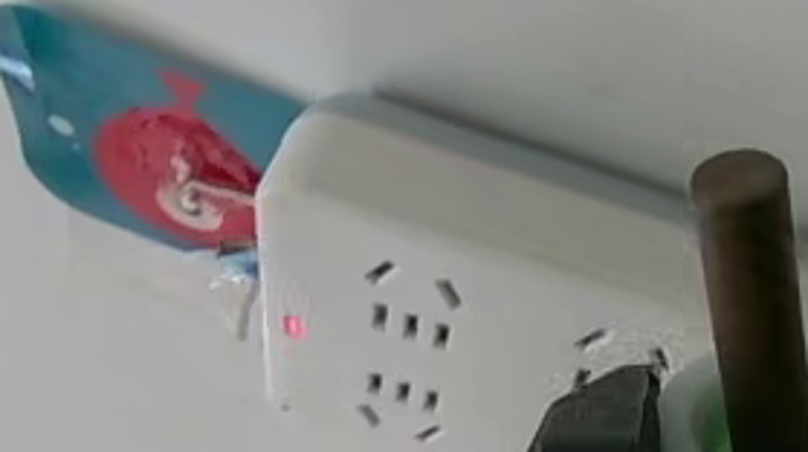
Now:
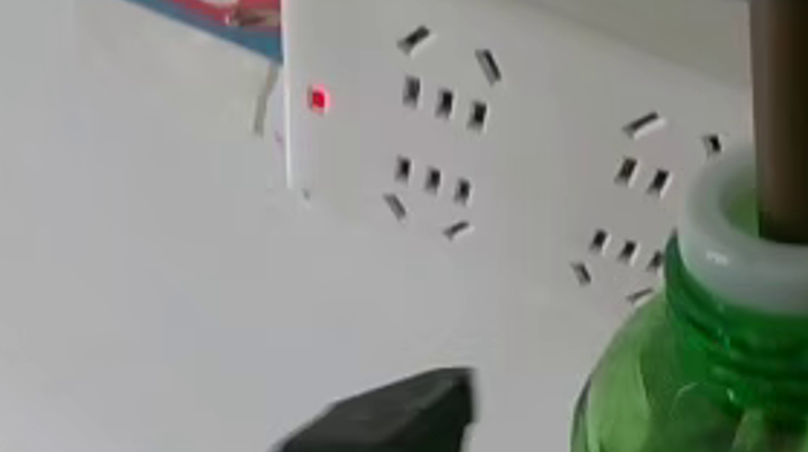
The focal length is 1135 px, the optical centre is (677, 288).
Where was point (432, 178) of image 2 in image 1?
[402, 390]
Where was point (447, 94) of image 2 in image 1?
[412, 318]
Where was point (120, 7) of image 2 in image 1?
[111, 234]
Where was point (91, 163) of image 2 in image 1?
[82, 371]
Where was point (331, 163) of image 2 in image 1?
[308, 380]
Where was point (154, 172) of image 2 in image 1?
[143, 378]
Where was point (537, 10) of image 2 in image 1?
[492, 244]
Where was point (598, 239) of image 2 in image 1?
hidden
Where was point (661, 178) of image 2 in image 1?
hidden
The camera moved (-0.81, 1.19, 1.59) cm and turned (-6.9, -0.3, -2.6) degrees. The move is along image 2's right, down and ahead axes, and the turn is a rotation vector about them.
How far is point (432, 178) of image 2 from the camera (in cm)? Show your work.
In image 1: (402, 390)
Lens distortion: small
Corrected for the turn = (402, 390) rotated by (6.9, 0.3, 2.6) degrees = (408, 241)
Disparity in y = 241 - 178 = 63 px
Pixels from centre = 241 - 288 = -47 px
Depth = (focal length * move down - pixels from centre * move ahead) / disparity = (1135 * 1.19 - (-47) * 1.59) / 63 = (1350.65 - (-74.73)) / 63 = 1425.38 / 63 = 22.6 cm
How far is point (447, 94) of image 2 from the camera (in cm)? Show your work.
In image 1: (412, 318)
Lens distortion: small
Corrected for the turn = (412, 318) rotated by (6.9, 0.3, 2.6) degrees = (419, 169)
Disparity in y = 169 - 94 = 75 px
Pixels from centre = 169 - 288 = -119 px
Depth = (focal length * move down - pixels from centre * move ahead) / disparity = (1135 * 1.19 - (-119) * 1.59) / 75 = (1350.65 - (-189.21)) / 75 = 1539.86 / 75 = 20.5 cm
